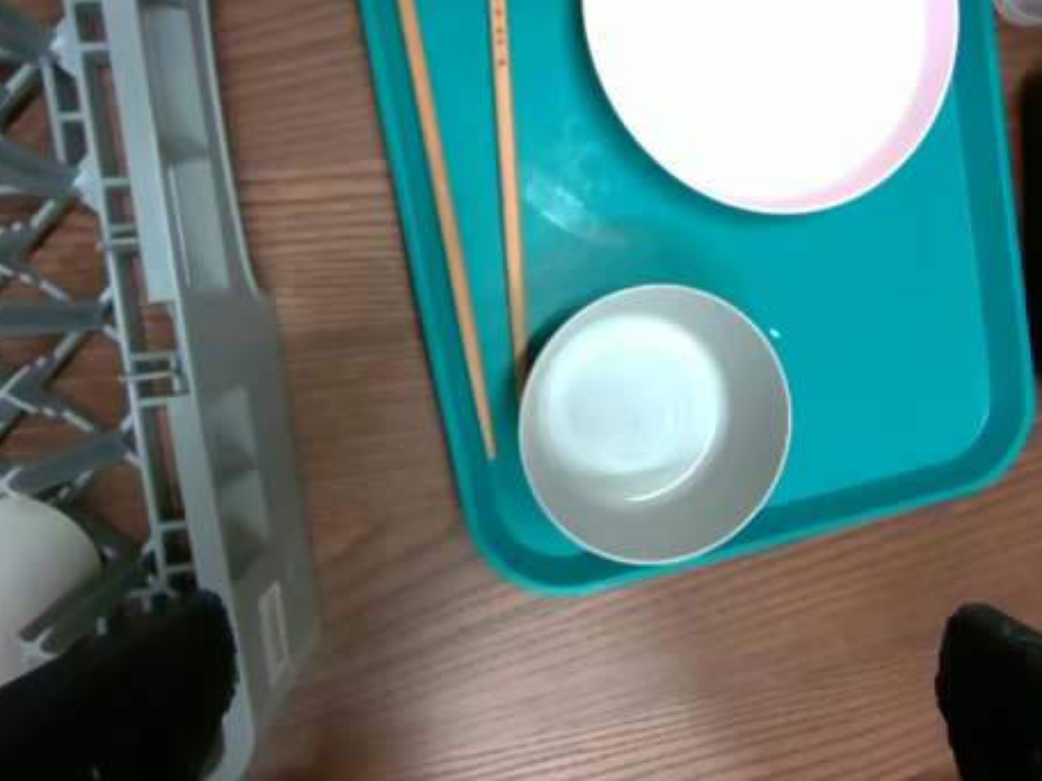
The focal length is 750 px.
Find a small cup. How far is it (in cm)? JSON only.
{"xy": [656, 405], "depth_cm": 36.0}
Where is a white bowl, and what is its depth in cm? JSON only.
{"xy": [773, 60], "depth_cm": 35.7}
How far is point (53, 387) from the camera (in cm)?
30.7
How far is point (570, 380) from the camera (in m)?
0.35
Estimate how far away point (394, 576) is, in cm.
34.7
